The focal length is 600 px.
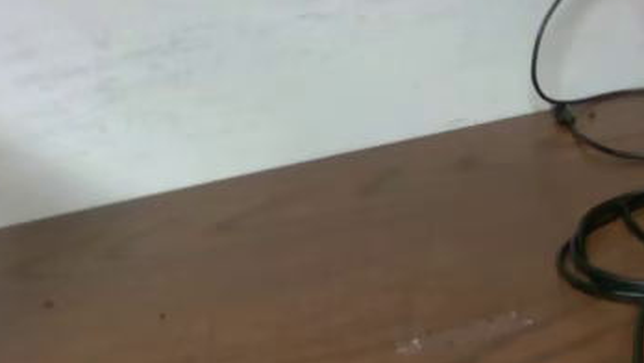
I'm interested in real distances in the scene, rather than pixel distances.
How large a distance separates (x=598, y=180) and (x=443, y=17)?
217mm

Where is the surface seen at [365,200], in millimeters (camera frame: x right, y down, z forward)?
(39, 18, 527)

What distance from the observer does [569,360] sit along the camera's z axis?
305 millimetres

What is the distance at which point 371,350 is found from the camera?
355mm

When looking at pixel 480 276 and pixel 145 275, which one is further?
pixel 145 275

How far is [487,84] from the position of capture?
0.597 meters

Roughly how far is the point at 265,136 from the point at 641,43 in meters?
0.387

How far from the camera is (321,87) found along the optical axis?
604 mm

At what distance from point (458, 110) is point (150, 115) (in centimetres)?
30.7

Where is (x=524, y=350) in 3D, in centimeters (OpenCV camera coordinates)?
(11.4, 9.5, 32.1)

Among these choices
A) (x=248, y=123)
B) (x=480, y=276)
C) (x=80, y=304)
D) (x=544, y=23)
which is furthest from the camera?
(x=248, y=123)

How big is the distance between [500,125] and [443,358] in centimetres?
32.9

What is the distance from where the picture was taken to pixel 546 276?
371 millimetres

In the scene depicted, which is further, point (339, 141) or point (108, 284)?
point (339, 141)

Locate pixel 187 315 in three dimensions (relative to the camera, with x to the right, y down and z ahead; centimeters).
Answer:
(-9.5, 9.7, 43.8)

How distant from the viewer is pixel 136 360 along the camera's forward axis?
40.7 centimetres

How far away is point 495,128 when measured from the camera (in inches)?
23.34

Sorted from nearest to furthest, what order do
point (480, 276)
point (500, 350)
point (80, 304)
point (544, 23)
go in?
1. point (500, 350)
2. point (480, 276)
3. point (80, 304)
4. point (544, 23)

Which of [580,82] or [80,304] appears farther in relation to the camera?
[580,82]

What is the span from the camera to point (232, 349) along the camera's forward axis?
0.392m

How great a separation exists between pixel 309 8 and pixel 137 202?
0.267 meters

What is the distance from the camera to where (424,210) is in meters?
0.485

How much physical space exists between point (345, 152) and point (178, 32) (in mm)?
196
